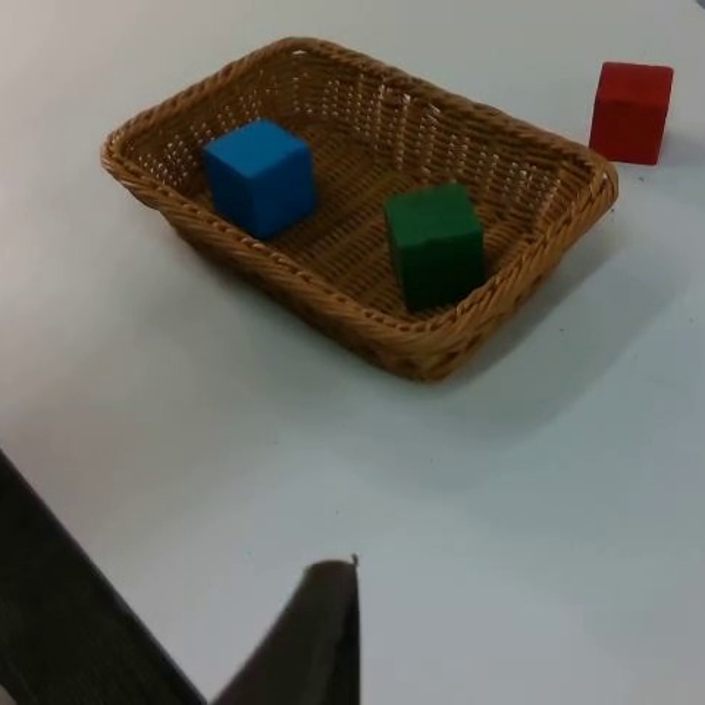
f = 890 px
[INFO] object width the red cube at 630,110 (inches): 1.9
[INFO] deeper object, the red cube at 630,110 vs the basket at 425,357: red cube
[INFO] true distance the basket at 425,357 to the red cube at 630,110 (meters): 0.256
